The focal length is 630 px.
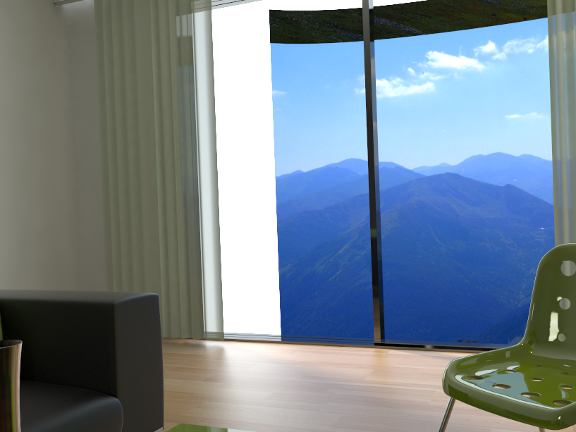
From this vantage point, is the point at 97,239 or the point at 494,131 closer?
the point at 97,239

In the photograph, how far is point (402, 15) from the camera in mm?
10051

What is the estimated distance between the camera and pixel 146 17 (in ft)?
14.9

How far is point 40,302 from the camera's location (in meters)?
2.06

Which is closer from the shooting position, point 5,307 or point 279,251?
point 5,307

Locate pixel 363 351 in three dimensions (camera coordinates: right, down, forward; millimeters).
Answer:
(475, 852, 3920)

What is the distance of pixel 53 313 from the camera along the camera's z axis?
2.04 metres

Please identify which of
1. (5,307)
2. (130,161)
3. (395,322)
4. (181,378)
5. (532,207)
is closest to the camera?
(5,307)

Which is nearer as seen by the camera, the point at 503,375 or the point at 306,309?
the point at 503,375

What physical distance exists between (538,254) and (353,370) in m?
6.83

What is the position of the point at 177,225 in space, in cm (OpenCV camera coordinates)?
(-78, 7, 442)

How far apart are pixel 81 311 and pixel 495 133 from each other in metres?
8.67

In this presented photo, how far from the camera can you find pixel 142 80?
4.54 meters

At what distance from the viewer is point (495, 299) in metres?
9.63

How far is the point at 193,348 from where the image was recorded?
4.21 metres

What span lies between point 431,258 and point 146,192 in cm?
641

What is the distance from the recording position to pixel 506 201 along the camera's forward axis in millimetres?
9552

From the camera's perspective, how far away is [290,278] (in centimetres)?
1016

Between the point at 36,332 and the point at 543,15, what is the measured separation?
922cm

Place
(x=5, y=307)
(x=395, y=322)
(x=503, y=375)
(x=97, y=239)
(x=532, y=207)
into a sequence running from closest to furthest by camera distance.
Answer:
(x=503, y=375) → (x=5, y=307) → (x=97, y=239) → (x=532, y=207) → (x=395, y=322)

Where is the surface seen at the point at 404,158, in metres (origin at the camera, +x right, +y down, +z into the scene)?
(1.87, -0.92, 10.06)

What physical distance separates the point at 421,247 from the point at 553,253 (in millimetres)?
8230

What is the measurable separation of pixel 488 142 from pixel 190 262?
6612 mm
